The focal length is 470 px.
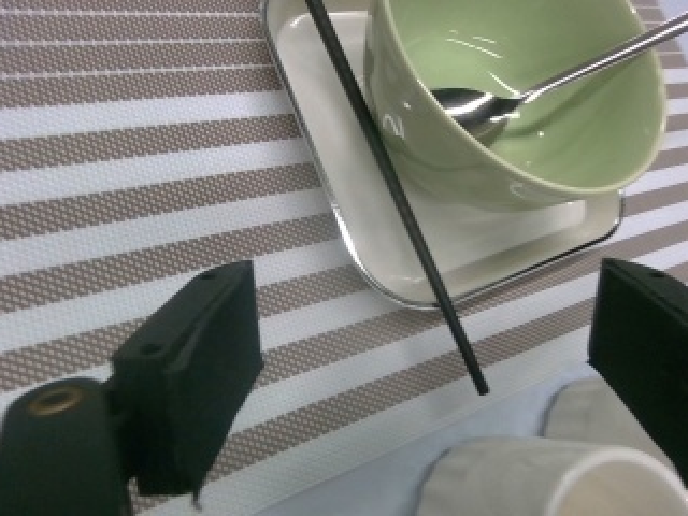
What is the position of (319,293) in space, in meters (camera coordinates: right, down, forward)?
(-0.009, 0.013, 0.178)

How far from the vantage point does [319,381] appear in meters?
0.17

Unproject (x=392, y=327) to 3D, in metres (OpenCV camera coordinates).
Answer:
(0.019, 0.028, 0.184)

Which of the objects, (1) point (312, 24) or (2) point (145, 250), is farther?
(1) point (312, 24)

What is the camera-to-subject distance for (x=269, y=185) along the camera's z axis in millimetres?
184

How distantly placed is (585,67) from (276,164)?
0.13 m

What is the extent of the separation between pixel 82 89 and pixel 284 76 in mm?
71

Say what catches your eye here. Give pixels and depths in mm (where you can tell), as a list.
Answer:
- spoon [557,82]: 188 mm
- single black chopstick [388,183]: 176 mm
- green bowl [525,119]
- white square dish [355,216]: 190 mm

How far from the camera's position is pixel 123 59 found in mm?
180

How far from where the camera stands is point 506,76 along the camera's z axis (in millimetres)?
214

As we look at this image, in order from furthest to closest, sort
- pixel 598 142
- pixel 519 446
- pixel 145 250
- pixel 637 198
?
pixel 637 198
pixel 598 142
pixel 145 250
pixel 519 446

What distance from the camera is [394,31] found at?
5.31 inches

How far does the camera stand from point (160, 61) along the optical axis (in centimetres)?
18.4

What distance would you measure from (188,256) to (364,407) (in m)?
0.08

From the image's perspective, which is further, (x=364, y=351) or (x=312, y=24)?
(x=312, y=24)

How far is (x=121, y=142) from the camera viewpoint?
0.17 m

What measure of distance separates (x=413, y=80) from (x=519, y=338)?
124 mm

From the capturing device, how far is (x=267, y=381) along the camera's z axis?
16.4 cm
